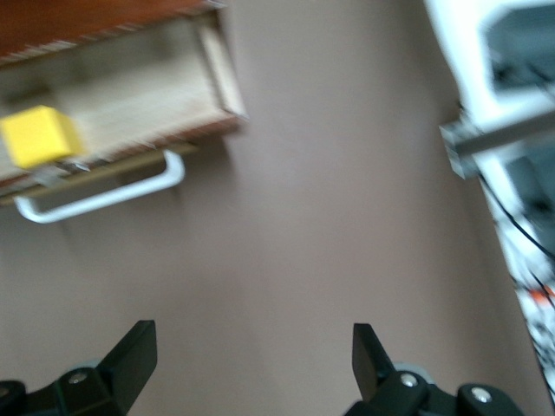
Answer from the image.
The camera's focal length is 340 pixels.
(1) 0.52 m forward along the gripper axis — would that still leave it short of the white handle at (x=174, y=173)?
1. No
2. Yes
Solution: 1.
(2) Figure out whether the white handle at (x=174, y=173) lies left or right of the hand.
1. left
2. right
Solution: 1.
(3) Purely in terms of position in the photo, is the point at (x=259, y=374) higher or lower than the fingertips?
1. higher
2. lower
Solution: 2.
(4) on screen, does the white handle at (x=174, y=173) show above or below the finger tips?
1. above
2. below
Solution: 1.
